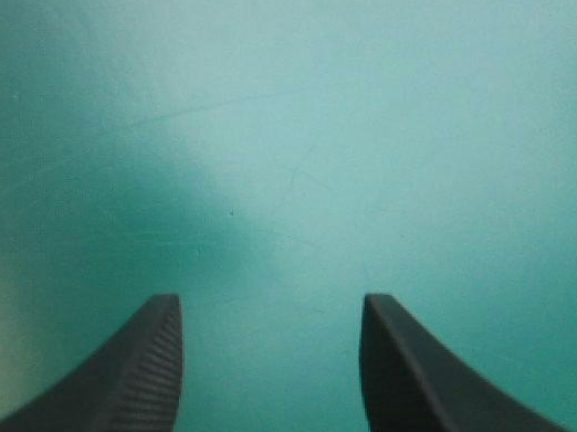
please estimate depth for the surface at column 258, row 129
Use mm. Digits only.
239
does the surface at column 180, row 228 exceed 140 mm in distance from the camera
Yep
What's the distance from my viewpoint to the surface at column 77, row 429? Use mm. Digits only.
69
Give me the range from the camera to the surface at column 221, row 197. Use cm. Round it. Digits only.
24
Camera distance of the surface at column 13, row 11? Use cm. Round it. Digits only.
21
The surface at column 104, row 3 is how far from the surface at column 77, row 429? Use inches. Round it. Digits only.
8
